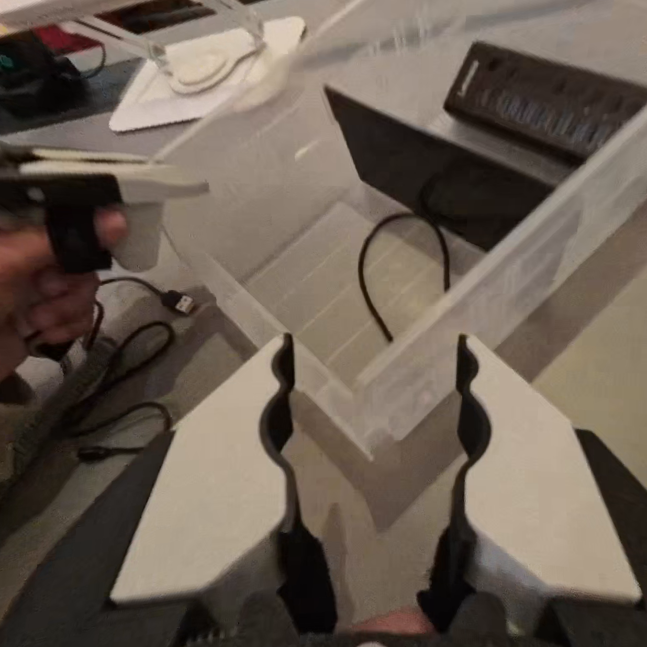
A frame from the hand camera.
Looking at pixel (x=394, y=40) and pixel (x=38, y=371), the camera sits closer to pixel (x=394, y=40).
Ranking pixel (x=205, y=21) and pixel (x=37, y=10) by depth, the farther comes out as pixel (x=205, y=21).
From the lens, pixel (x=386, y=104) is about 34.3 cm away.
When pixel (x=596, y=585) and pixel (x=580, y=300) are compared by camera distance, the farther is pixel (x=580, y=300).
